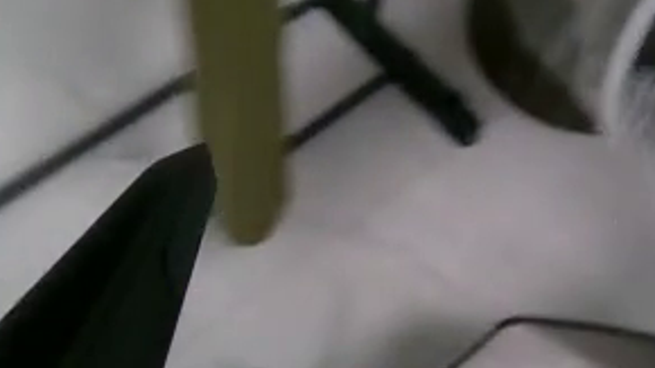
The distance from the camera to the spot at (412,145) comes out to 92.4cm.
Seen from the camera, the spot at (441,317) lies at a depth of 84.3cm.
The camera is separated from the spot at (597,281) by 88.0cm.
The real-world distance between the spot at (597,281) and the spot at (41,23) is approximately 74.9cm.
The distance from the camera to the spot at (398,267) comes out to 86.4cm.
